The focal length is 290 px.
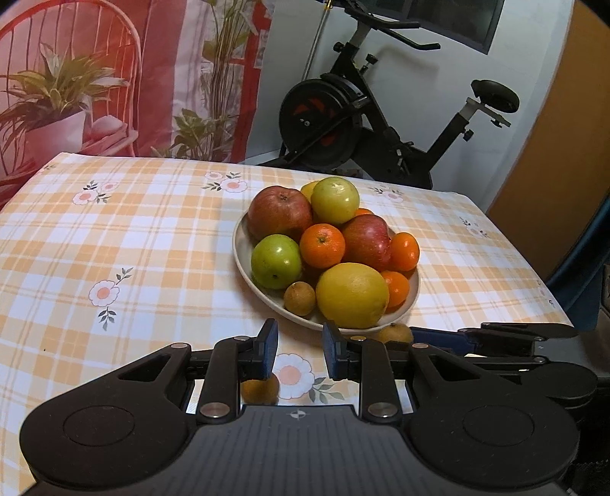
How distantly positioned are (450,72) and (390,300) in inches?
53.27

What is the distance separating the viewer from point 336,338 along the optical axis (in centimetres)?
11.7

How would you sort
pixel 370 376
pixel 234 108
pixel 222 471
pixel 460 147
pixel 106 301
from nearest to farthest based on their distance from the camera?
pixel 222 471
pixel 370 376
pixel 106 301
pixel 234 108
pixel 460 147

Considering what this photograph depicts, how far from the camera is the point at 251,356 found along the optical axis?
0.335 feet

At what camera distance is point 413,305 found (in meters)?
0.248

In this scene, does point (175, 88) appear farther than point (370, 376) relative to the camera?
Yes

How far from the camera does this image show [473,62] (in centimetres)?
89.9

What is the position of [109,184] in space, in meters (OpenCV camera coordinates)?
(-0.264, -0.105, 0.327)

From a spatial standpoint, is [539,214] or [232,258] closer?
[232,258]

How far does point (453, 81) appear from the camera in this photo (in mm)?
1015

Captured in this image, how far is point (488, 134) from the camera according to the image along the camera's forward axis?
1033mm

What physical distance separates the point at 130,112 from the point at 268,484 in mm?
711

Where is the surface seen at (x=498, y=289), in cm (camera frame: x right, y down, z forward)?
(29.5, 4.6, 34.1)

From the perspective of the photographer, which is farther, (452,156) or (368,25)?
(452,156)

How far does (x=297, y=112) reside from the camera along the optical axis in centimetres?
130.8

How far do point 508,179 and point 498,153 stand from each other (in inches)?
22.59

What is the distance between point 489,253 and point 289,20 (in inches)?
55.16

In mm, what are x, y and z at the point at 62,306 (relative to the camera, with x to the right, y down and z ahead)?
(-211, 43, 187)

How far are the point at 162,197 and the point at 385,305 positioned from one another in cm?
29.1

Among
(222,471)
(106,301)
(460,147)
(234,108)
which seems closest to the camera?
(222,471)

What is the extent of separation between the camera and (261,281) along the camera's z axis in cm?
24.2

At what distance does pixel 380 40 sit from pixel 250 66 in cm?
84.4

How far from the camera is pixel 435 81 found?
42.01 inches
